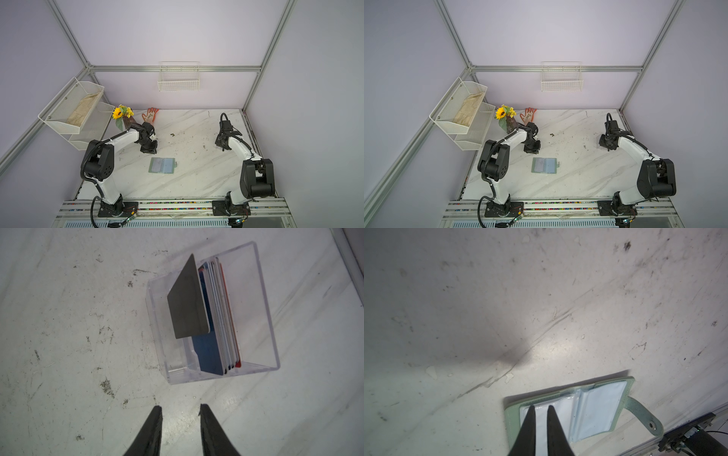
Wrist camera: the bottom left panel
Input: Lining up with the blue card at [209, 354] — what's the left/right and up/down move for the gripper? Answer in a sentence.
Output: To line the gripper up with the blue card at [209, 354], it should move 2.6 centimeters right and 2.4 centimeters up.
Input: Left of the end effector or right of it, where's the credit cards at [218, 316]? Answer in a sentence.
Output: Relative to my fingers, the credit cards at [218, 316] are on my right.
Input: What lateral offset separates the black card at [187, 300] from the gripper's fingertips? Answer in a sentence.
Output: The TCP must translate sideways to align with the black card at [187, 300], by 0.6 centimeters right.
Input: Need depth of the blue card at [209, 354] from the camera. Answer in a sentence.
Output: The blue card at [209, 354] is at a depth of 11.7 centimeters.
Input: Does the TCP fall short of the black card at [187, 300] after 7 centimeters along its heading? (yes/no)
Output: no
